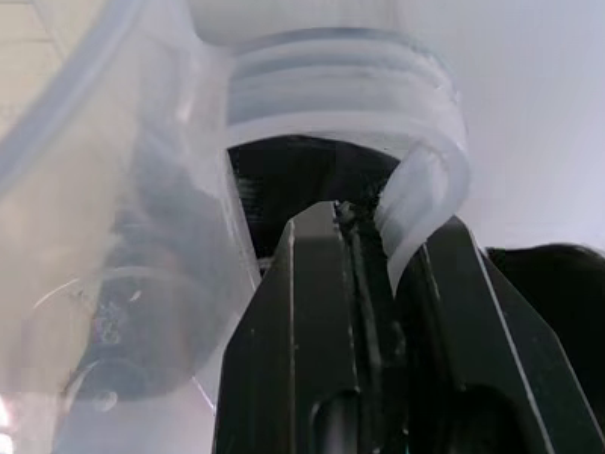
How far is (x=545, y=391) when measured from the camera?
0.188 feet

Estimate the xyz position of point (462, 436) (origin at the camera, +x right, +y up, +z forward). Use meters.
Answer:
(0.016, -0.021, 0.059)

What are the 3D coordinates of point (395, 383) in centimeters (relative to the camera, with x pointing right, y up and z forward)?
(1.0, -1.7, 6.3)

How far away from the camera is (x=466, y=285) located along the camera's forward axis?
0.213 ft

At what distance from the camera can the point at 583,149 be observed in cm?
80.4

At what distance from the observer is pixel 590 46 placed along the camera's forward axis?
2.520 feet

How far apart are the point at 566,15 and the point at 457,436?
82.7 cm

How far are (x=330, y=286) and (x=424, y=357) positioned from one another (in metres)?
0.012

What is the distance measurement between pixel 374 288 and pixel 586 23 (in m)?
0.825

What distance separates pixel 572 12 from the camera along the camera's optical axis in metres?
0.760

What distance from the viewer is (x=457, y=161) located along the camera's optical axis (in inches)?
2.79

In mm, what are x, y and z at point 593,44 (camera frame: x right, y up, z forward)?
(379, 237, 767)

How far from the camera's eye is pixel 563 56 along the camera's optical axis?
775 mm

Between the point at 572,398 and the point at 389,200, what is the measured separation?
0.031 metres

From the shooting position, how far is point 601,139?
2.627 feet

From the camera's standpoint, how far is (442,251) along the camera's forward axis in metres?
0.068
